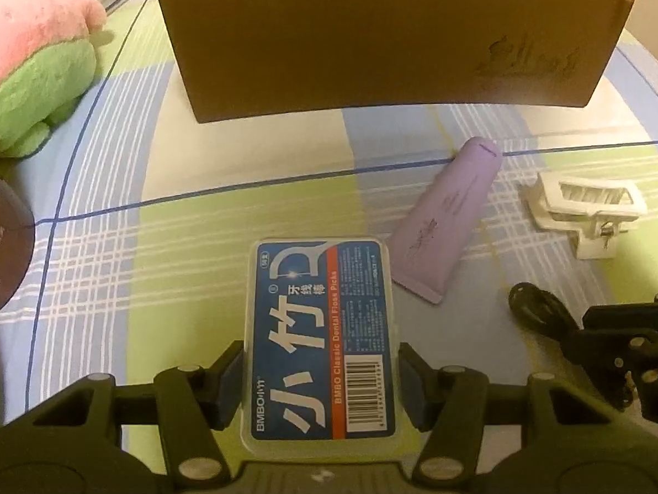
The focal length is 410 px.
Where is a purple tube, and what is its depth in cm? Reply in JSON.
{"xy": [425, 245], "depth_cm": 22.6}
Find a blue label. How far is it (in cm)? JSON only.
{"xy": [321, 379], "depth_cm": 13.0}
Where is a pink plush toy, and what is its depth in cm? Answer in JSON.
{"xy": [8, 56], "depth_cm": 21.4}
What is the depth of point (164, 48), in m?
0.360
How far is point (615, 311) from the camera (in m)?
0.167
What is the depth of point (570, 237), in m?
0.239
